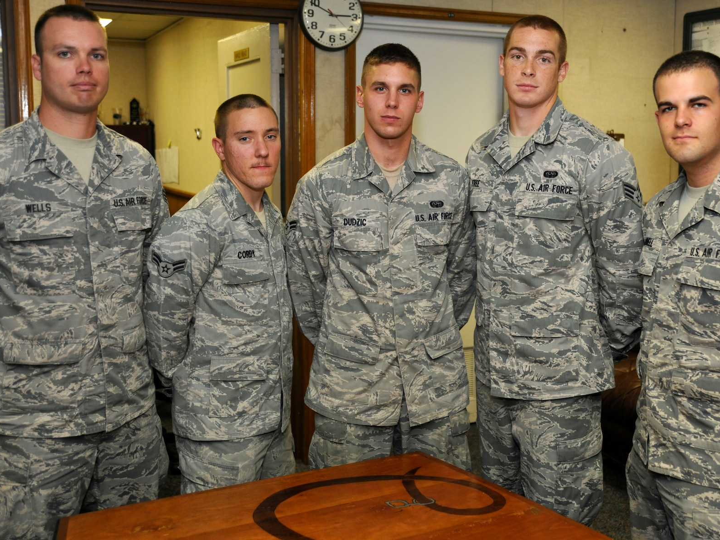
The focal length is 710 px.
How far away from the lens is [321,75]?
399cm

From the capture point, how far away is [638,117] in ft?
16.0

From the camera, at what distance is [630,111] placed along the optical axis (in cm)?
484

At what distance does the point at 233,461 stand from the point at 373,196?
3.15 ft

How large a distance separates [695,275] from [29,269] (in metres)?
1.90

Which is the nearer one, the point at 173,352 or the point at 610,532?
the point at 173,352

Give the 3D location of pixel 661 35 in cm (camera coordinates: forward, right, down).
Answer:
(489, 212, -164)

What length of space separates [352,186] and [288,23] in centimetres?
195

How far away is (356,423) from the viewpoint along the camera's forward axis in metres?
2.33

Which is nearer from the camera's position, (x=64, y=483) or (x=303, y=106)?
(x=64, y=483)

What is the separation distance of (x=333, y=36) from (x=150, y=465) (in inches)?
99.8

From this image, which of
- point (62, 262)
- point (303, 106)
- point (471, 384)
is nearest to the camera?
point (62, 262)

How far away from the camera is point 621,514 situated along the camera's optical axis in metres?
3.36

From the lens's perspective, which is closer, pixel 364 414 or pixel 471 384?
pixel 364 414

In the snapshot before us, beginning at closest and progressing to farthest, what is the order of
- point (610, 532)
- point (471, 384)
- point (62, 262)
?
point (62, 262), point (610, 532), point (471, 384)

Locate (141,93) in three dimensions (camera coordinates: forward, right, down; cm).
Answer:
(959, -289, -234)

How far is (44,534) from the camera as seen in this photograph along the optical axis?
2.17 metres

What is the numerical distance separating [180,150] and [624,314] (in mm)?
6091

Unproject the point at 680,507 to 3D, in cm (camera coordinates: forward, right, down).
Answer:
(187, 86, 64)

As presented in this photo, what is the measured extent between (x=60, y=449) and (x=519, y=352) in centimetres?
145

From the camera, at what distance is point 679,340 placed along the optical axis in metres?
1.89

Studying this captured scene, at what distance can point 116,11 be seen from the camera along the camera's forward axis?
3641 mm

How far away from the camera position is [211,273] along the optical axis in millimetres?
2267
